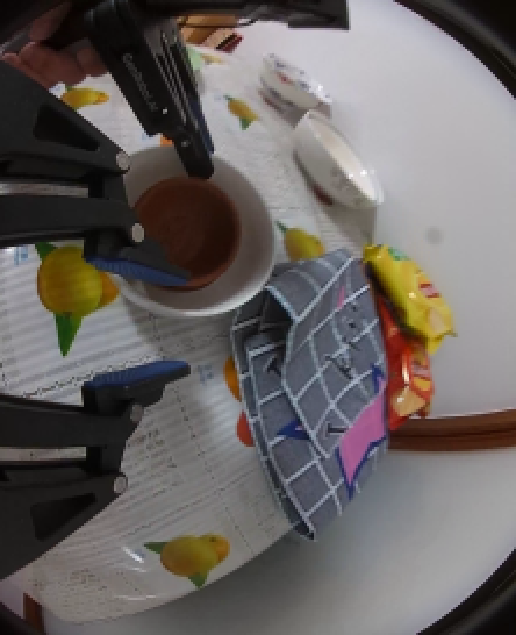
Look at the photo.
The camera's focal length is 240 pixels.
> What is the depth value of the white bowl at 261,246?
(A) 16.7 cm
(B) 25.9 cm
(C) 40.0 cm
A
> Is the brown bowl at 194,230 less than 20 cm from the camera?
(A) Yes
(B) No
A
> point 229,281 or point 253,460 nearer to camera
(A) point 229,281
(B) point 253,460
A
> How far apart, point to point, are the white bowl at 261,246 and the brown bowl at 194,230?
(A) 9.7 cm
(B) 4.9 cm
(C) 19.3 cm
B
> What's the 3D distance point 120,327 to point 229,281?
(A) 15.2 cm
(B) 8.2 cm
B
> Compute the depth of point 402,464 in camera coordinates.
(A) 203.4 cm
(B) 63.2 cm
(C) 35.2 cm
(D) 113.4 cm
C
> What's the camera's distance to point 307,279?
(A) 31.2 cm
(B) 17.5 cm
B
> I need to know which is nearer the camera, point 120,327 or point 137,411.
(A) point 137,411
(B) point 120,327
A
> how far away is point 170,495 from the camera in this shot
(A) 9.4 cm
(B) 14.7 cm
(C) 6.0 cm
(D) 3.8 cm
B
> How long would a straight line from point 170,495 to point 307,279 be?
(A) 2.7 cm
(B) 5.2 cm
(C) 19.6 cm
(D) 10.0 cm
C
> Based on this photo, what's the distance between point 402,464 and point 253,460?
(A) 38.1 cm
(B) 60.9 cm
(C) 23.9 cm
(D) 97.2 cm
A
